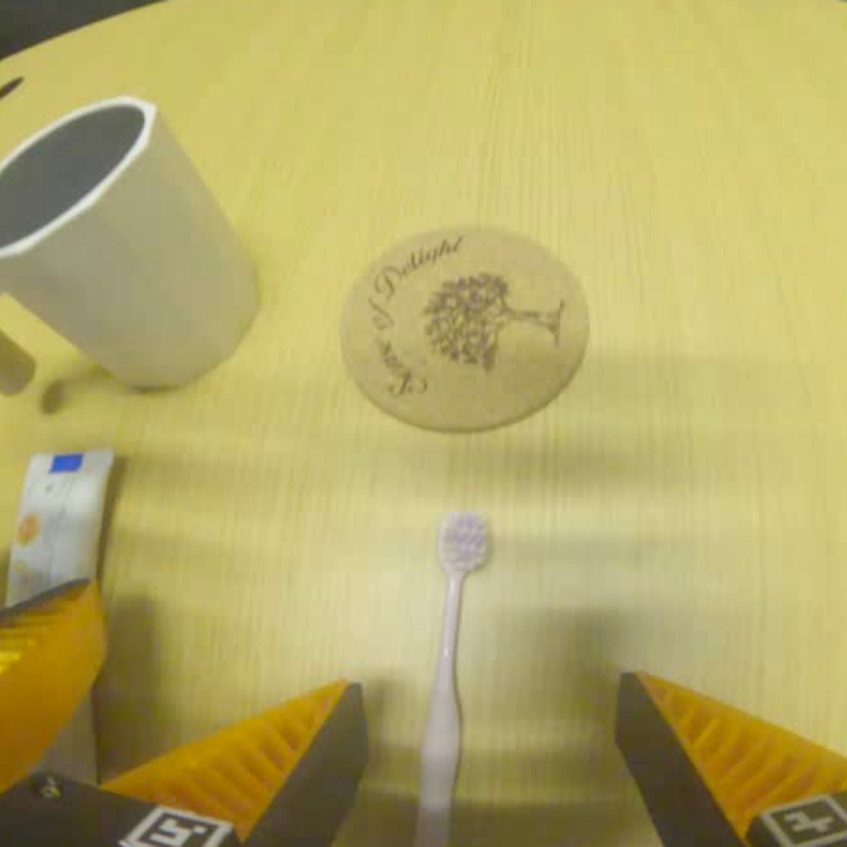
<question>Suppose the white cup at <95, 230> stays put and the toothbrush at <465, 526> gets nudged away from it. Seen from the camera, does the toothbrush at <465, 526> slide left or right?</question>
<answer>right</answer>
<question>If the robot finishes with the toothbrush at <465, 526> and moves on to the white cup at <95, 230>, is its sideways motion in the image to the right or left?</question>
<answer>left</answer>
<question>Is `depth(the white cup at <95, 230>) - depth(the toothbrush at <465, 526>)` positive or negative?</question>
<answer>negative</answer>
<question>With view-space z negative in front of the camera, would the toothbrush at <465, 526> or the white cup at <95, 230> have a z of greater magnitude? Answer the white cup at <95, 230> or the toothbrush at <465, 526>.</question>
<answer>the toothbrush</answer>
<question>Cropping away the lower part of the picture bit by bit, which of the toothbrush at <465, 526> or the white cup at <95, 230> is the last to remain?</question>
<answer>the white cup</answer>
